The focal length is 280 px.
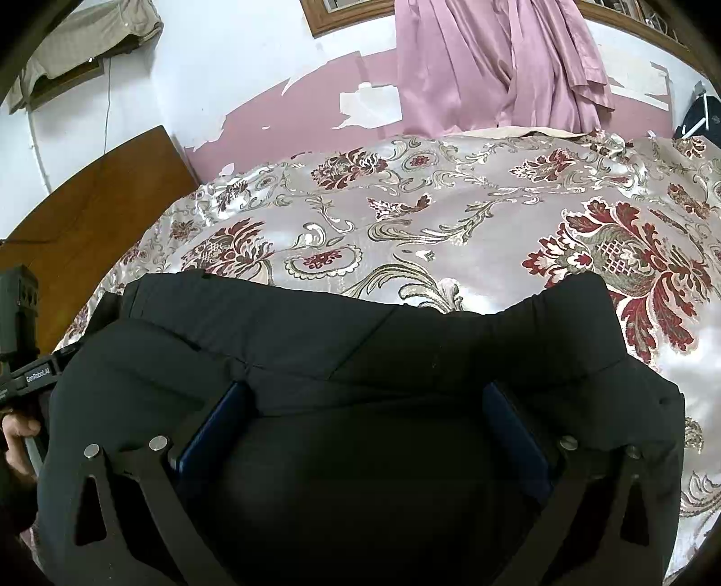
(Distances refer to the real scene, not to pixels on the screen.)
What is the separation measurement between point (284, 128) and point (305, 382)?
1052mm

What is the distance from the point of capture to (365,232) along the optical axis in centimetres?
27.8

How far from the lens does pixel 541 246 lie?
0.571 feet

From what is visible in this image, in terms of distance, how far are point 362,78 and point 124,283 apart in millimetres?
993

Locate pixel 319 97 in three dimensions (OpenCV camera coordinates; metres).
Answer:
(-0.141, -0.676, 0.778)

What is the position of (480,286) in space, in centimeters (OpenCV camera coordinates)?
(8.0, -0.5, 17.5)

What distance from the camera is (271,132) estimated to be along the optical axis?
921mm

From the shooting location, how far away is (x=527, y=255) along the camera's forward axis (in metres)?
0.176

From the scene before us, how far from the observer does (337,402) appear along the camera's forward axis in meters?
0.117

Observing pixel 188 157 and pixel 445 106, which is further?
pixel 188 157

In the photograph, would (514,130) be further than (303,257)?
Yes

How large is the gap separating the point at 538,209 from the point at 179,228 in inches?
40.86

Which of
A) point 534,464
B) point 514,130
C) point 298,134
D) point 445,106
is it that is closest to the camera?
point 534,464

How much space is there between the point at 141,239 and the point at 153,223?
3.64 inches

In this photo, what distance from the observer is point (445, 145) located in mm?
510

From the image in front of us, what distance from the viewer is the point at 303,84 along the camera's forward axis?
754mm

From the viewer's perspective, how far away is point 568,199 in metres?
0.192

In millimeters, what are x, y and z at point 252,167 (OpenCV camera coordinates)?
(-470, -551, 1060)

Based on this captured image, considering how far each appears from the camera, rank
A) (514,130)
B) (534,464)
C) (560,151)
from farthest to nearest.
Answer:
(514,130), (560,151), (534,464)

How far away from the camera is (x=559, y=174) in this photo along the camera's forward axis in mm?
339

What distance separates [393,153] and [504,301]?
49.8cm

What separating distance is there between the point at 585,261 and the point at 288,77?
103.6 centimetres

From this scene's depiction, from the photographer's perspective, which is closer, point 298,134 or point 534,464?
point 534,464
